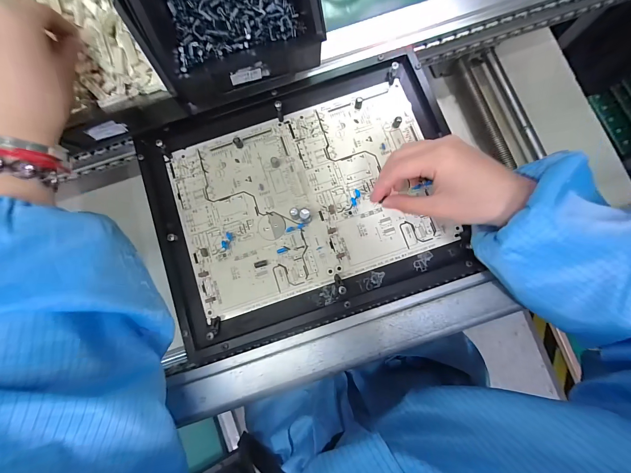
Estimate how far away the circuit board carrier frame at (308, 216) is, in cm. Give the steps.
Edges: (155, 227), (450, 131)
Real size ≈ 34.0 cm
Size in the image = √((450 − 155)² + (227 − 131)²) = 310 px
Focal length ≈ 270 px
Depth = focal length × real size ÷ size in the image = 270 × 34.0 ÷ 310 = 29.6 cm
